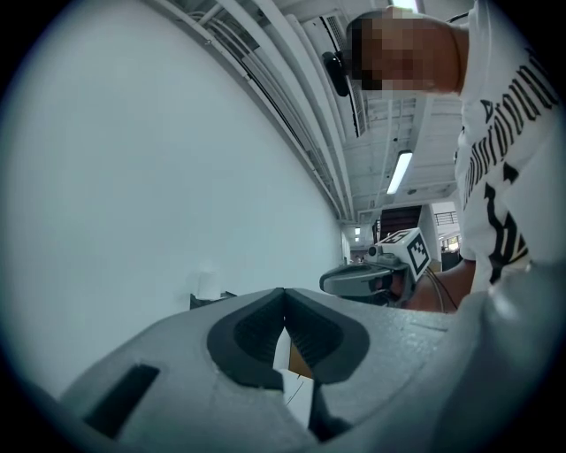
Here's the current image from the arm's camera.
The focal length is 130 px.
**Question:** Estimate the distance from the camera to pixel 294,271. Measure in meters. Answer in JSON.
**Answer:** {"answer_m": 1.18}

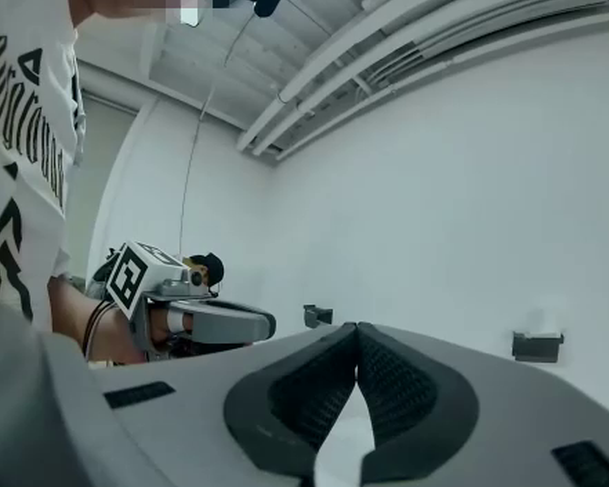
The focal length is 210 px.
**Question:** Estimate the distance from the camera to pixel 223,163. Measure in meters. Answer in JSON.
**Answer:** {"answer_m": 2.10}

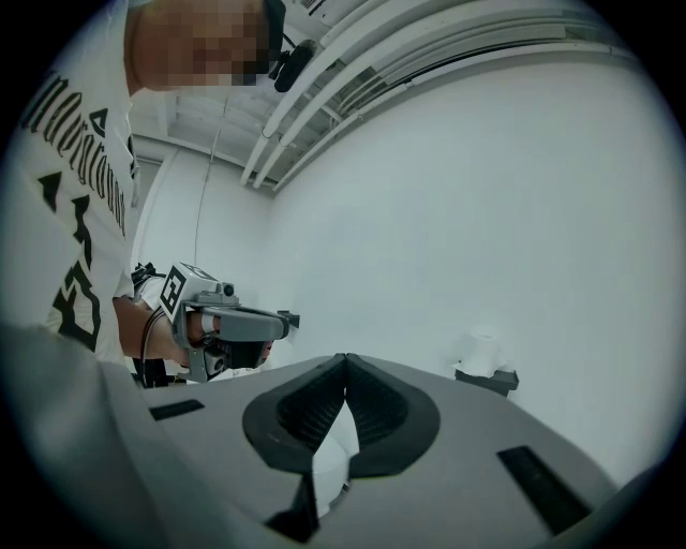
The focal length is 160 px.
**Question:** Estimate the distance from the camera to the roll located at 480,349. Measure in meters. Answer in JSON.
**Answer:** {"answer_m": 0.37}

